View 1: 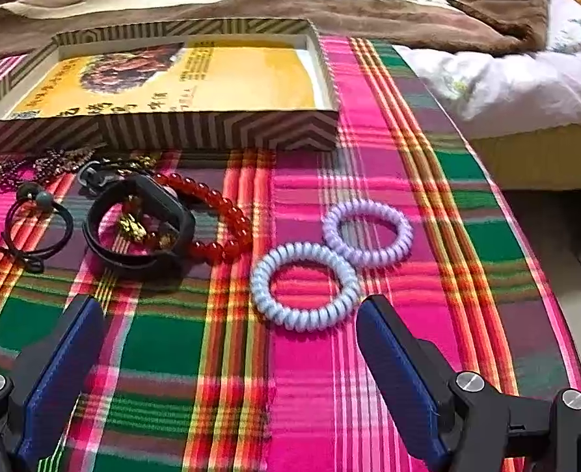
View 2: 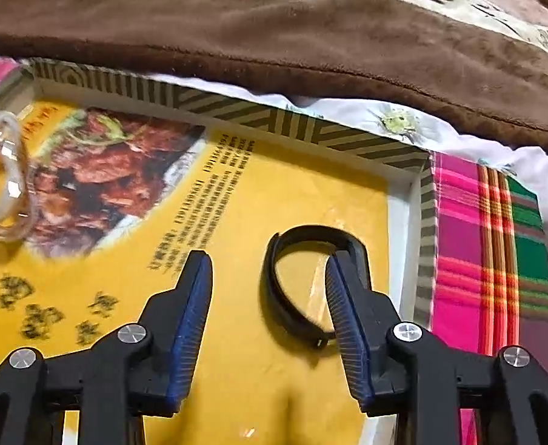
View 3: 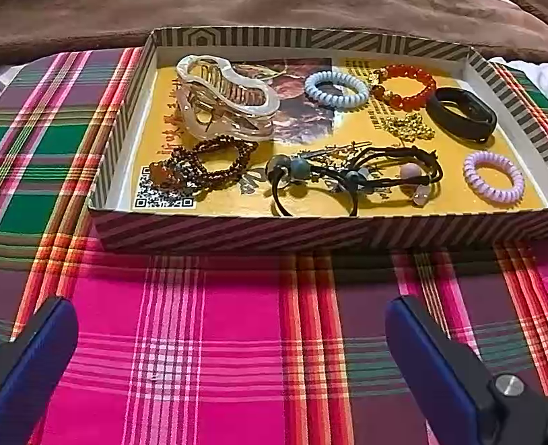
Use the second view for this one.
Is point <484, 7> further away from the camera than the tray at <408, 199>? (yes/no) Yes.
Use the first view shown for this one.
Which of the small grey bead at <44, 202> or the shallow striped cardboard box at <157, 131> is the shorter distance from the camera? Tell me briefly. Looks like the small grey bead.
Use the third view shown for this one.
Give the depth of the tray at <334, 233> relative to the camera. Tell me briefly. Close to 0.218 m.
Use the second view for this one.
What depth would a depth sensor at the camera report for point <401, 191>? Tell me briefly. 0.238 m or so.
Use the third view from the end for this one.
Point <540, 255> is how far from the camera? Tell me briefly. Depth: 0.927 m.
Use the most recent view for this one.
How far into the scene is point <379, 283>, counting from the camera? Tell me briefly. Roughly 0.225 m from the viewpoint.
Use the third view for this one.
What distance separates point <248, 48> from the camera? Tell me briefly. Estimated at 0.365 m.
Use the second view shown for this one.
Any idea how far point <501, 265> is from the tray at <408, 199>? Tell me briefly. ~0.079 m
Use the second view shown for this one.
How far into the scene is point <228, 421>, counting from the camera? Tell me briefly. Around 0.154 m.
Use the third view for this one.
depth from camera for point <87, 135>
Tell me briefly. Depth: 0.288 m.
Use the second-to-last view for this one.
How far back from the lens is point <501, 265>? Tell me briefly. Roughly 0.214 m.
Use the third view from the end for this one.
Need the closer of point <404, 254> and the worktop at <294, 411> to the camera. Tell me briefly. The worktop at <294, 411>, I think.
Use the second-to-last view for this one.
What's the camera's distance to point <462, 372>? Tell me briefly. About 0.073 m.
